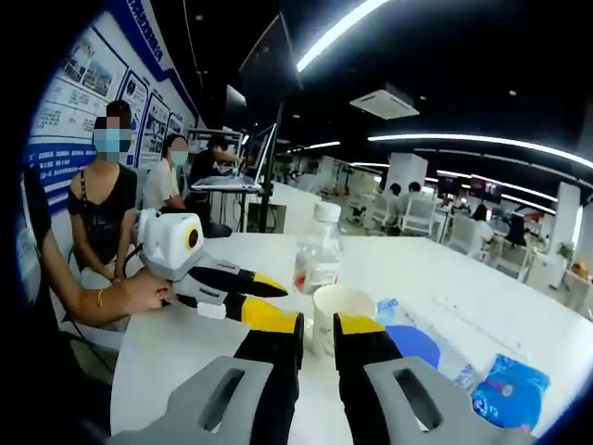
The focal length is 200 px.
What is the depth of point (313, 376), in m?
0.179
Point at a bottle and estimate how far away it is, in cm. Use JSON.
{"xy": [318, 261], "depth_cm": 22.8}
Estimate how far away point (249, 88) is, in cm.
84.5
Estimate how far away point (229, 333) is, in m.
0.220
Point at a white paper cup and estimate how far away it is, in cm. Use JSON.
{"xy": [332, 298], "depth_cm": 22.5}
